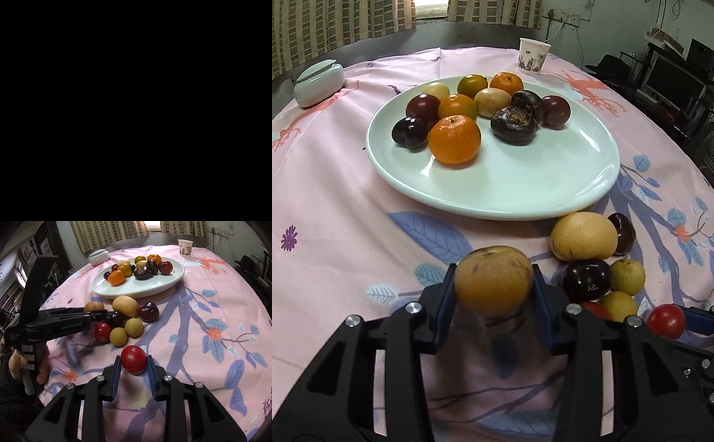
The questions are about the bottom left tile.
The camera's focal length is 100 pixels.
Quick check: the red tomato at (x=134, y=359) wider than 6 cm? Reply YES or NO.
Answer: NO
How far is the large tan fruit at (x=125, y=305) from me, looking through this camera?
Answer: 15.8 cm
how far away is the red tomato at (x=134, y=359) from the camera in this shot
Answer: 10.6 cm
